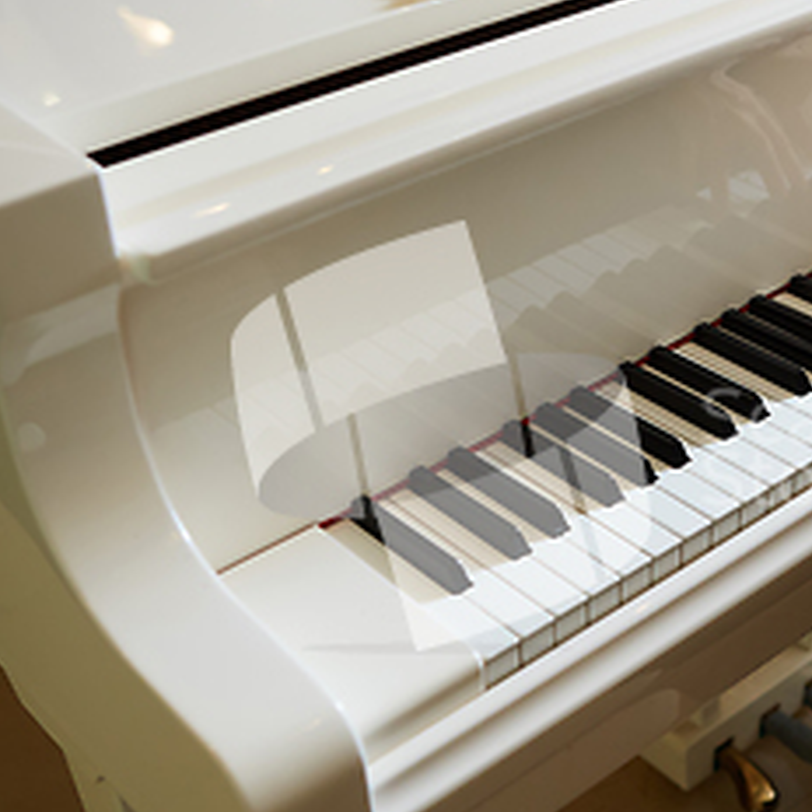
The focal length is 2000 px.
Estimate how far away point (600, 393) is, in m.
1.386
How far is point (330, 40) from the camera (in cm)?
126.8
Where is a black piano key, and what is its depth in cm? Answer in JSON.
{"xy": [708, 383], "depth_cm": 139.3}
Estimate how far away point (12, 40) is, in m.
1.249
